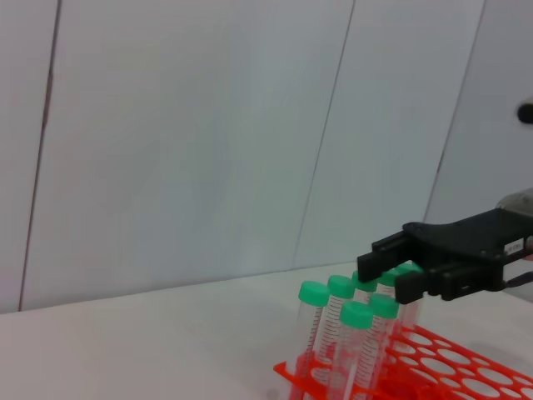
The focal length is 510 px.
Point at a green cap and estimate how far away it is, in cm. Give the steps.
Position in the image: (356, 314)
Opposite edges: (342, 311), (372, 319)
Apparent size = √((372 − 342)² + (319 − 311)²) = 31 px
Physical size ≈ 2.0 cm
Depth = focal length × physical size ÷ apparent size = 510 × 2.0 ÷ 31 = 32.9 cm
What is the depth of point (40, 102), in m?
0.447
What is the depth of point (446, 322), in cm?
69.1
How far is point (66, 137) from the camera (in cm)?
47.1
